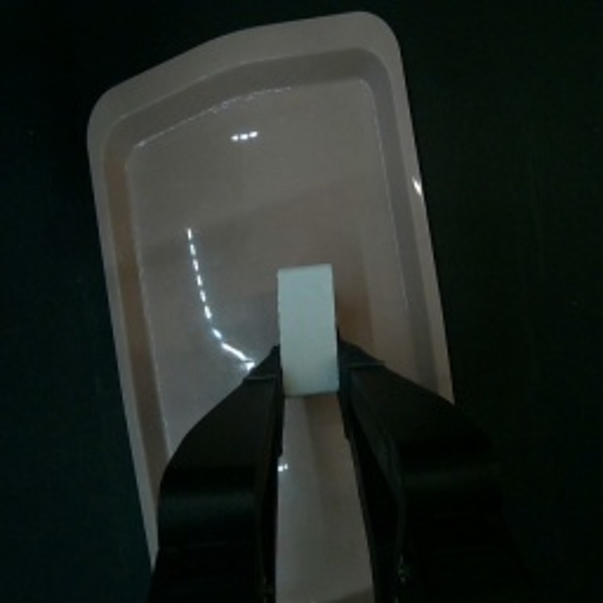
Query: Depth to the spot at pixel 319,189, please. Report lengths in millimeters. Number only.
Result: 173
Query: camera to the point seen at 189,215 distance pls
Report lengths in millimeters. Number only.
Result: 177
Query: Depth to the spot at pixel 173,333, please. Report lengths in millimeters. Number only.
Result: 179
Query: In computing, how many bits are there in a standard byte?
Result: Eight bits
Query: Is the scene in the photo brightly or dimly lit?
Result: Dimly lit
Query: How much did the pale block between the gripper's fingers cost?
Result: The photo can't tell us what the block cost.
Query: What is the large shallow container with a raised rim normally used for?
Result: Holding or carrying items
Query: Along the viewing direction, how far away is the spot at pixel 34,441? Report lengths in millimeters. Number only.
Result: 187
